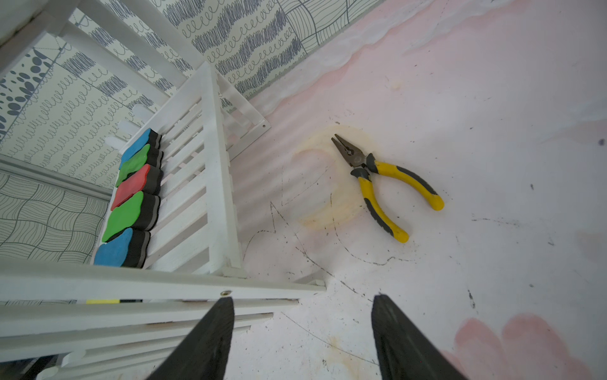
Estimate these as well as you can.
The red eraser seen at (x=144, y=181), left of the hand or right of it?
left
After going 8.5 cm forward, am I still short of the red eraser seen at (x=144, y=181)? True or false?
true
